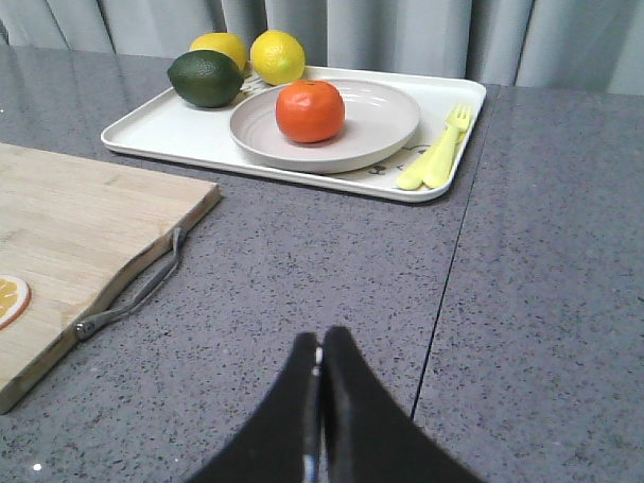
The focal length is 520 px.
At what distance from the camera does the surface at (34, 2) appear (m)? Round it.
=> about 0.84 m
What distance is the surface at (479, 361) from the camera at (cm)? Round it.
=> about 31 cm
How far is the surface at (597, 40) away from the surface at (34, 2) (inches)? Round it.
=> about 33 in
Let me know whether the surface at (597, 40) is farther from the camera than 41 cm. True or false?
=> true
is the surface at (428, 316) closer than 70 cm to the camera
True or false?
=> true
